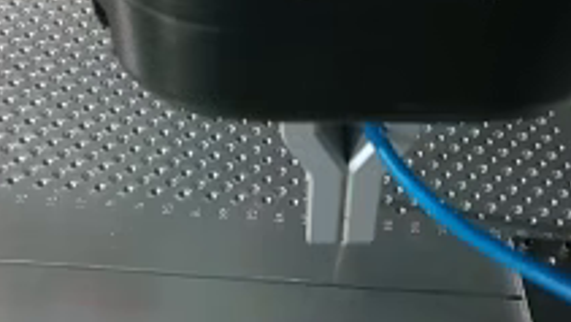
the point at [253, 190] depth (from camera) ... 602mm.
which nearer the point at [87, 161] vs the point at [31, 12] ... The point at [87, 161].
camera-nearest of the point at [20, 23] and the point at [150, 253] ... The point at [150, 253].
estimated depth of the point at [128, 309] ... 519mm.
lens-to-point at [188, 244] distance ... 560mm.
